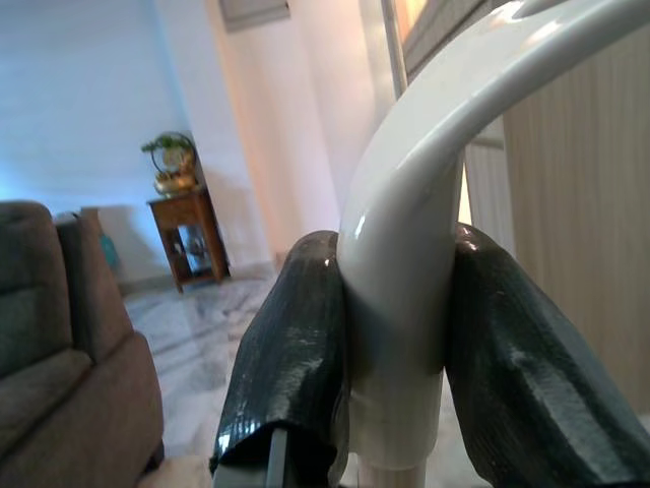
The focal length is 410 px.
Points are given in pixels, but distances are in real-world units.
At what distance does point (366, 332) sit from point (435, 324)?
0.013m

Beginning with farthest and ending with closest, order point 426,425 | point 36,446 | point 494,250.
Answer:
1. point 36,446
2. point 426,425
3. point 494,250

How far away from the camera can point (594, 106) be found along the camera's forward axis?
2.898 feet

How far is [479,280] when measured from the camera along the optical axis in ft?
0.206

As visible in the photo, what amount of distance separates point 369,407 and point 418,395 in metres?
0.011

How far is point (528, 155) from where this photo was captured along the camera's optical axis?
91.5cm

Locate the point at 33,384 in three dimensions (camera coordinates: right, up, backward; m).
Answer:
(-0.635, -0.322, -0.877)

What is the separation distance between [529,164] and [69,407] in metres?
1.168

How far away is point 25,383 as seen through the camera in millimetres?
876

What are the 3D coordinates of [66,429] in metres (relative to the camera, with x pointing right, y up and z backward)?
(-0.573, -0.425, -0.892)

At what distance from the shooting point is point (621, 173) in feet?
3.012

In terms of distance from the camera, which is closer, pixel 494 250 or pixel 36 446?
pixel 494 250

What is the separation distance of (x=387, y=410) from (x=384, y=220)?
1.70 inches

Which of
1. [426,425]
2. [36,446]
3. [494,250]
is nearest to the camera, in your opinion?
[494,250]

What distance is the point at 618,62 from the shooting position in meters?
0.863

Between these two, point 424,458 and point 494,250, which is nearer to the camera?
point 494,250

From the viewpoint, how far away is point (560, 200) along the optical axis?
94.1 centimetres

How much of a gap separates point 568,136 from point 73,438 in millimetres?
1284

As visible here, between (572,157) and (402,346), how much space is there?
1.011 metres

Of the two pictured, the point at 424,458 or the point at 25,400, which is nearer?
the point at 424,458

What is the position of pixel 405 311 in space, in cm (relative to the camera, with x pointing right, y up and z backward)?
(1.3, -1.3, -7.0)

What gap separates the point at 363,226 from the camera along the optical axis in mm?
68

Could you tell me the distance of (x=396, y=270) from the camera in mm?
68
